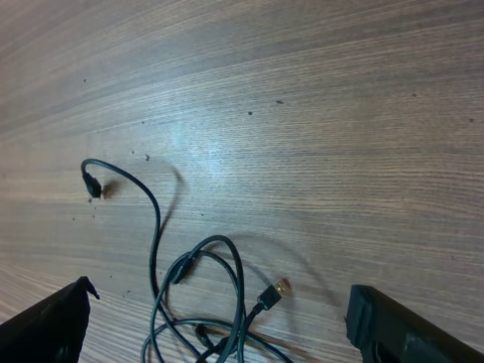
The black plug near (95, 190): still ahead of the fingertips after they advance 77cm in the direction they face?
[a] Yes [b] No
b

The black plug near (95, 190), left or right of the fingertips, and how much?
[a] left by 18.0cm [b] right by 18.0cm
a

